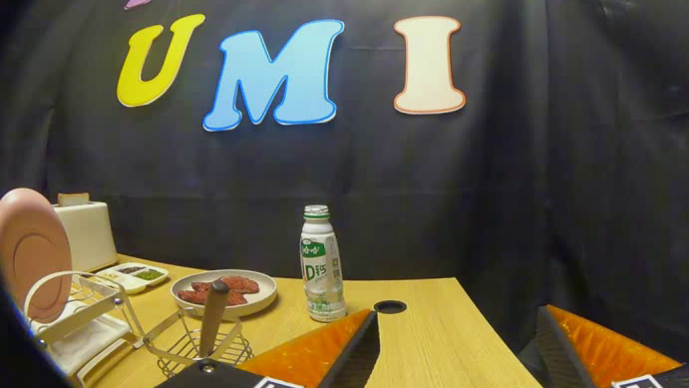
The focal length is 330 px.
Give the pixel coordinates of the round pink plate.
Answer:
[31, 251]

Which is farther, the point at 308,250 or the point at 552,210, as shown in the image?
the point at 552,210

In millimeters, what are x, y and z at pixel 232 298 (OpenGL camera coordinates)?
(-200, -191, -501)

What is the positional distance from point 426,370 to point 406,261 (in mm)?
421

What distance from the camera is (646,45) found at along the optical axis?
0.317m

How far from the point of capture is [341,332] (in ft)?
0.426

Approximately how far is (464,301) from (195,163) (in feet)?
2.273

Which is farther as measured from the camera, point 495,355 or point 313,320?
point 313,320

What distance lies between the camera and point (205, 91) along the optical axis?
30.27 inches

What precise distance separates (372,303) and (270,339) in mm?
206

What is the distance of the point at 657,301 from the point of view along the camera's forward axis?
0.308 metres

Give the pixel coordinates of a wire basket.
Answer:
(200, 347)

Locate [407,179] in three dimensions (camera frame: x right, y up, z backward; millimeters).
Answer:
(135, 37, -698)

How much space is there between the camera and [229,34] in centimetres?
77.1

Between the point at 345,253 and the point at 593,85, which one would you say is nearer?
the point at 593,85

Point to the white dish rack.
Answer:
(80, 326)

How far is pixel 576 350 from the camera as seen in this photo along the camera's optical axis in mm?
80

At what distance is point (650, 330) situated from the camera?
307 mm

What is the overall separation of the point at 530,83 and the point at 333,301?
68.7 cm

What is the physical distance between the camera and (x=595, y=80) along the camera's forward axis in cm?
46.5
